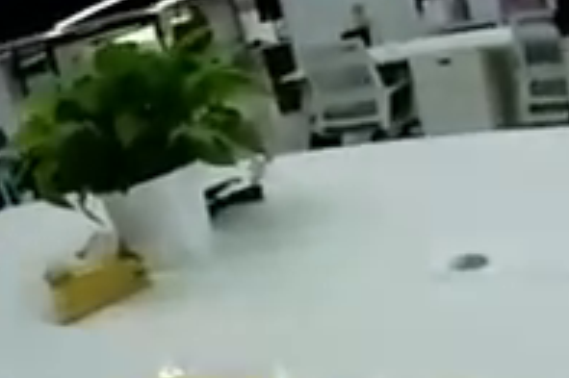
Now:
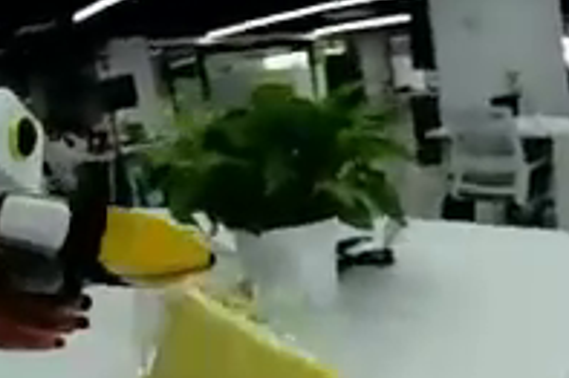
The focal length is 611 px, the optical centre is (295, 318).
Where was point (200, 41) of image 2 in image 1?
[48, 36]
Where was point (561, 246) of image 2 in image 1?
[431, 148]
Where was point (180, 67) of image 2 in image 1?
[31, 65]
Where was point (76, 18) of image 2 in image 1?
out of view
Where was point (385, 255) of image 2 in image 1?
[255, 191]
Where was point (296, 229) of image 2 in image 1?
[160, 179]
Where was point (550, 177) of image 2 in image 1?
[410, 98]
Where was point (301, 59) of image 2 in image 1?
[149, 34]
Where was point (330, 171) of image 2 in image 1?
[184, 116]
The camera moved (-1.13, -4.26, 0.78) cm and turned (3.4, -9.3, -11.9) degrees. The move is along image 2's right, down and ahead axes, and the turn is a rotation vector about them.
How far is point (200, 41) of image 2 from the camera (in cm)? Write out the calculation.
In image 1: (48, 36)
Lens distortion: too large to triangulate
Depth by eye ≈ 538.8 cm
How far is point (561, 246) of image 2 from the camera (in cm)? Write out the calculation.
In image 1: (431, 148)
Lens distortion: too large to triangulate
Depth by eye ≈ 102.3 cm
